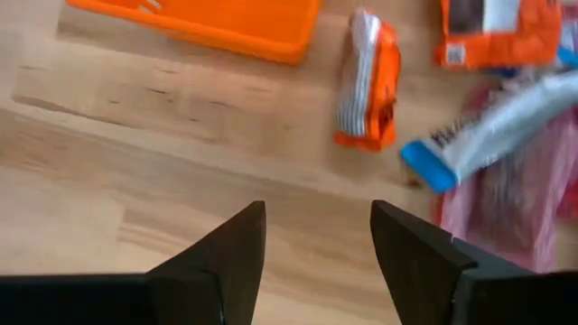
If the photo is trimmed a little at a time from the top, which of the blue-and-white bar @ column 492, row 131 or the pink wrapper @ column 506, row 193 gets cut off first? Answer: the blue-and-white bar
If x were measured leftward from the right edge, which of the pink wrapper @ column 506, row 193 and the image centre would have the higher x, the object or the centre? Answer: the centre
After the wrist spins the camera 360 degrees about its viewing axis, where does the pink wrapper @ column 506, row 193 appear, left or right? Answer: right
Picture a shutter sliding down over the image from the top. Which gets covered first: the blue-and-white bar @ column 492, row 131 or the pink wrapper @ column 506, row 193? Answer: the blue-and-white bar
